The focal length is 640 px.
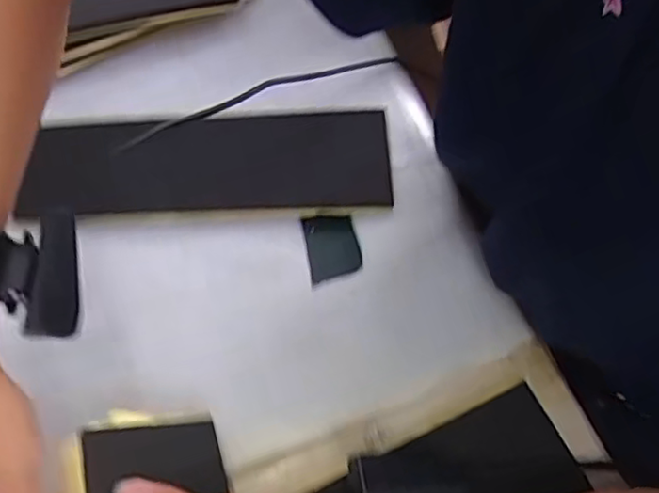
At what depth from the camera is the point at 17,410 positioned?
12.70 inches

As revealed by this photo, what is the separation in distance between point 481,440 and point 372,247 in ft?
0.517

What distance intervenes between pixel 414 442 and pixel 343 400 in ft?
0.182

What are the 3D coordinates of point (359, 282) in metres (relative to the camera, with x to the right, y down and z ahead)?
(0.022, 0.027, 0.479)

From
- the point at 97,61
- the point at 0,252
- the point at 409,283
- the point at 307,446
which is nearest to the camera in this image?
the point at 0,252

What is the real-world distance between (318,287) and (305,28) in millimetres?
258

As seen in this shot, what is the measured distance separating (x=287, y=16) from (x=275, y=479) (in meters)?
0.399

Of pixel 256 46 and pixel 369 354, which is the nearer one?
pixel 369 354

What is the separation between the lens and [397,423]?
438 millimetres

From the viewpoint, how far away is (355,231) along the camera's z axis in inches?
19.56

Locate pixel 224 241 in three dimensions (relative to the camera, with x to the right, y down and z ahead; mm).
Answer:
(-78, -4, 480)

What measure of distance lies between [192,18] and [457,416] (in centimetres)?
41.2

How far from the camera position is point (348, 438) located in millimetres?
433

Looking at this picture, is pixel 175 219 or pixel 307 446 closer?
pixel 307 446

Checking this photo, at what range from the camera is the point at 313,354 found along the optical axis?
45.6cm

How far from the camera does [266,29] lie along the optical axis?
595 mm

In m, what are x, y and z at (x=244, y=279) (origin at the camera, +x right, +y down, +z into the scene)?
(-0.062, 0.024, 0.470)

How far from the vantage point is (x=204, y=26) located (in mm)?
590

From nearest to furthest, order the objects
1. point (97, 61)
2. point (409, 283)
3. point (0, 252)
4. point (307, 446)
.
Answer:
point (0, 252) → point (307, 446) → point (409, 283) → point (97, 61)

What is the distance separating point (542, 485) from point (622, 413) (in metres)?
0.068

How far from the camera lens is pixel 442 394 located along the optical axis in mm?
446

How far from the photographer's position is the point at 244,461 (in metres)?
0.416
